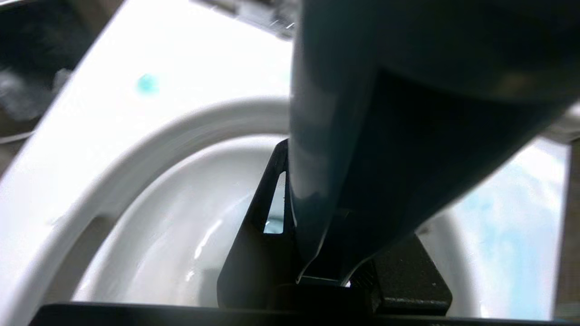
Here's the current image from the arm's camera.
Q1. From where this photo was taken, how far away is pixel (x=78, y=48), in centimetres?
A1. About 45.4 cm.

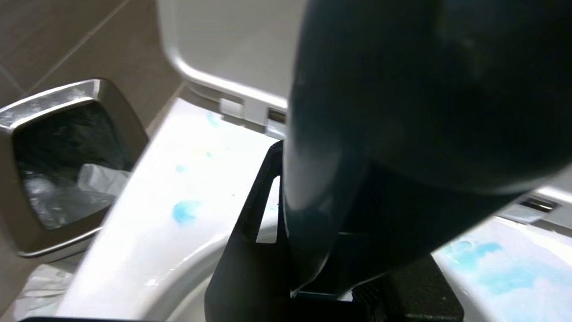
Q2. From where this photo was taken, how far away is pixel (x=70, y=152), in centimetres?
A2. About 50.5 cm.

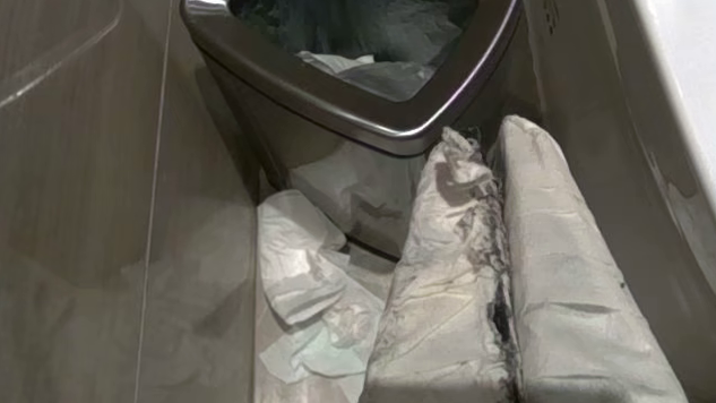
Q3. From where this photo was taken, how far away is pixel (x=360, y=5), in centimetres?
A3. About 67.9 cm.

